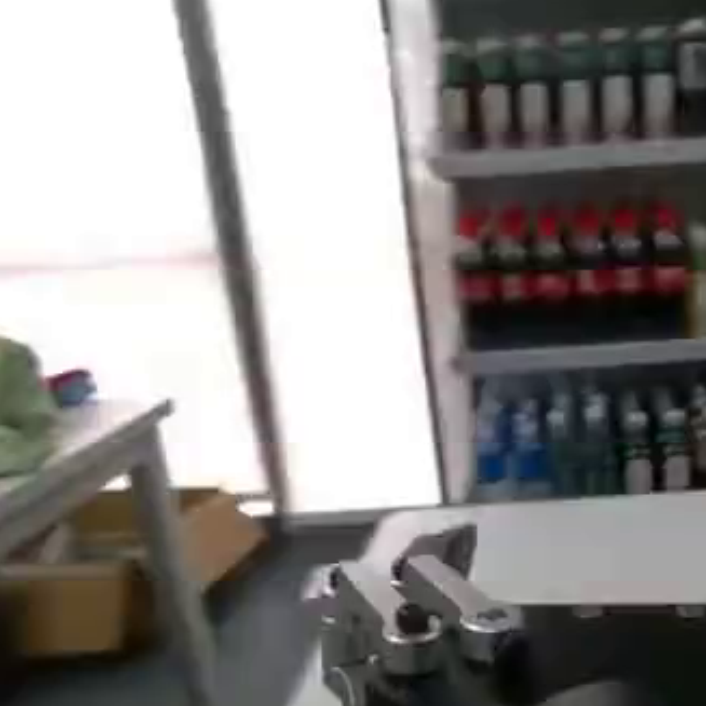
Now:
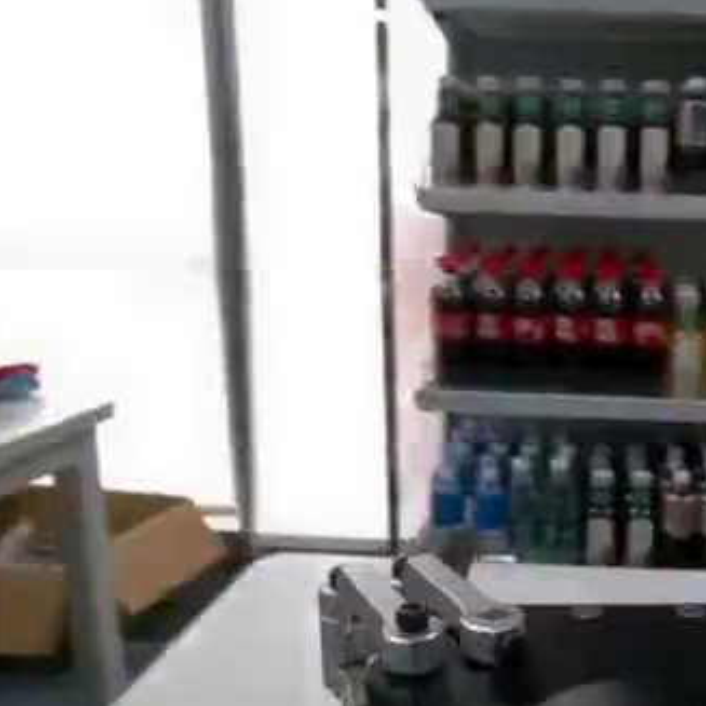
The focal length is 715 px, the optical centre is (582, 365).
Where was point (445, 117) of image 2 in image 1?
[451, 83]
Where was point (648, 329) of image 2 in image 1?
[668, 273]
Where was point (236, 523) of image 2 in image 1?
[270, 507]
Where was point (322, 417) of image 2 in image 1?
[342, 395]
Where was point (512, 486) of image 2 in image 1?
[550, 439]
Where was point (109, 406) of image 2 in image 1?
[168, 403]
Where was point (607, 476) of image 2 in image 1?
[641, 419]
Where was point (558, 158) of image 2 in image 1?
[565, 113]
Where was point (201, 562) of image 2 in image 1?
[246, 546]
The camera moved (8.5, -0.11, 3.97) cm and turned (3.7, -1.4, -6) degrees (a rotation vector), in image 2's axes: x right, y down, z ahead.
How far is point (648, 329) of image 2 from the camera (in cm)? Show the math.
Same point in image 1: (668, 273)
Lens distortion: small
With the camera's turn undone = (668, 273) rotated by (-3.7, 1.4, 6) degrees = (692, 330)
Disparity in x = 692 - 648 = 44 px
Pixels from centre = 692 - 582 = 110 px
Depth = (focal length * move right - pixels from centre * move ahead) / disparity = (715 * 8.5 - 110 * 3.97) / 44 = (6077.5 - 436.7) / 44 = 5640.8 / 44 = 128.2 cm
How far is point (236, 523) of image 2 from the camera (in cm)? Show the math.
Same point in image 1: (270, 507)
Lens distortion: small
With the camera's turn undone = (270, 507) rotated by (-3.7, 1.4, 6) degrees = (271, 521)
Disparity in x = 271 - 236 = 35 px
Pixels from centre = 271 - 582 = -311 px
Depth = (focal length * move right - pixels from centre * move ahead) / disparity = (715 * 8.5 - (-311) * 3.97) / 35 = (6077.5 - (-1234.67)) / 35 = 7312.17 / 35 = 208.9 cm
